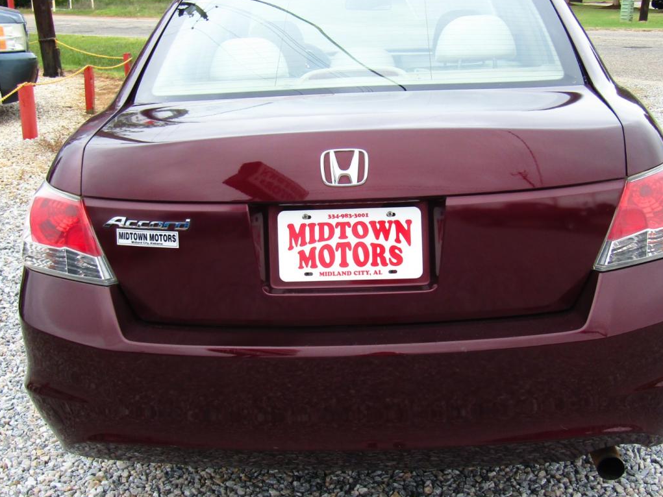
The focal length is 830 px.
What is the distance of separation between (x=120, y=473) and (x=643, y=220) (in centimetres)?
178

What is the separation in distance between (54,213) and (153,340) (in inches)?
15.6

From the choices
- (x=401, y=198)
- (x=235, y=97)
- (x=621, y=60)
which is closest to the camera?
(x=401, y=198)

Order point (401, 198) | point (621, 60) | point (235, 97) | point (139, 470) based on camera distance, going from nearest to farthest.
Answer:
point (401, 198), point (235, 97), point (139, 470), point (621, 60)

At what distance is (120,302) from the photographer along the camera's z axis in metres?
1.91

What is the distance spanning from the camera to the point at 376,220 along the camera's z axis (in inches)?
71.2

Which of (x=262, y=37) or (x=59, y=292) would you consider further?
(x=262, y=37)

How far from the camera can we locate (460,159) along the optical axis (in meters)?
1.80

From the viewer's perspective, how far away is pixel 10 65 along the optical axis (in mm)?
9332

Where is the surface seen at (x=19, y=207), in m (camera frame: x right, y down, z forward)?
(-2.32, -0.31, 6.15)

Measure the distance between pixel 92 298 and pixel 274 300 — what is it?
431mm

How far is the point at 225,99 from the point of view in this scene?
7.42ft

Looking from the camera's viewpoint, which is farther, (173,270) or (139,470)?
(139,470)

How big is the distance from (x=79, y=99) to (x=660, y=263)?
1146 centimetres

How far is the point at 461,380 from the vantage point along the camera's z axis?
182 centimetres

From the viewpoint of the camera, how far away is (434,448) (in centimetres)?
189

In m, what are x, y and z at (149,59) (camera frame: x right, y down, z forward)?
(-0.58, -0.61, 2.64)

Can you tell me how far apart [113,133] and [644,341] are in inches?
53.4

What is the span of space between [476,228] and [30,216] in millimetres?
1095

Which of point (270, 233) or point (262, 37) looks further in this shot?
point (262, 37)

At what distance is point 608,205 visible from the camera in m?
1.82

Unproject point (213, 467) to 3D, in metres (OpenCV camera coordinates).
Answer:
(-0.29, 0.54, 2.05)

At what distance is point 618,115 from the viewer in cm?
196
